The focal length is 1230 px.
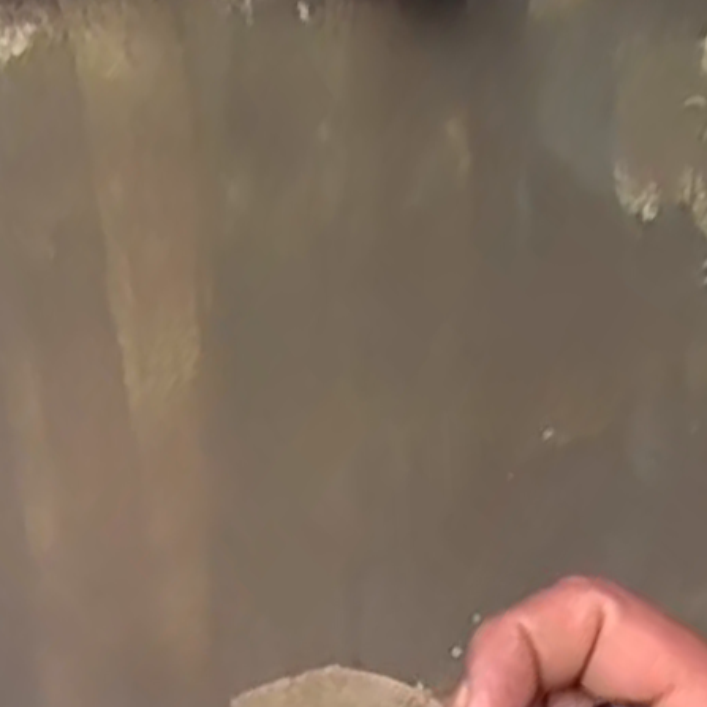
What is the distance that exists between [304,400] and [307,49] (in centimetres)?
20.8

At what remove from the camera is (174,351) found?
27.46 inches

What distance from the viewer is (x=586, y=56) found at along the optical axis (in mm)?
698

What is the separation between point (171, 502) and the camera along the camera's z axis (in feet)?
2.401

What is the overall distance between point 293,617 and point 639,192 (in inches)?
13.41

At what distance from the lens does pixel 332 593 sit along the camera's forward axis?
785mm

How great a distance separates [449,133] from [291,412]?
18.9 cm

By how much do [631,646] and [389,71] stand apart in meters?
0.447

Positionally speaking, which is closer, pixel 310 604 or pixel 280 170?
pixel 280 170

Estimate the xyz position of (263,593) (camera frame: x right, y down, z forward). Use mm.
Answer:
(-57, 153, 775)

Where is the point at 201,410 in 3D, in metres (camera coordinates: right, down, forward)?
(-0.089, 0.033, 0.716)

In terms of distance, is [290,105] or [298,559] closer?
[290,105]

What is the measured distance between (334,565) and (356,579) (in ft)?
0.067

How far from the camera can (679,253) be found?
0.754 meters

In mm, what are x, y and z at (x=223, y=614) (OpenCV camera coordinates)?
(-82, 166, 776)

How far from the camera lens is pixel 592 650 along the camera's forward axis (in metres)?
0.284

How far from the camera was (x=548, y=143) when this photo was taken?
71.7 cm

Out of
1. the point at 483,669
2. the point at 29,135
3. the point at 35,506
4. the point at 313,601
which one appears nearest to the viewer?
the point at 483,669

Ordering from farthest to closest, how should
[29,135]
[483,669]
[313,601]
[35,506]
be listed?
[313,601] > [35,506] > [29,135] > [483,669]

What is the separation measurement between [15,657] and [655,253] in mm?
466

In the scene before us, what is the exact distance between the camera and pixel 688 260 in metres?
0.764

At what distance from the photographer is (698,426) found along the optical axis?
2.757ft
